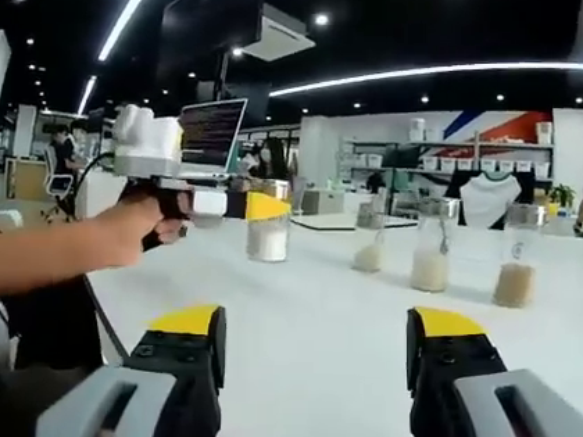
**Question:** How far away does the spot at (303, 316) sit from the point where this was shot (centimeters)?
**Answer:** 27.2 cm

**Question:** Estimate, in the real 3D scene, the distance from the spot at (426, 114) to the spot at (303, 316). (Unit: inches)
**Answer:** 227.6 in

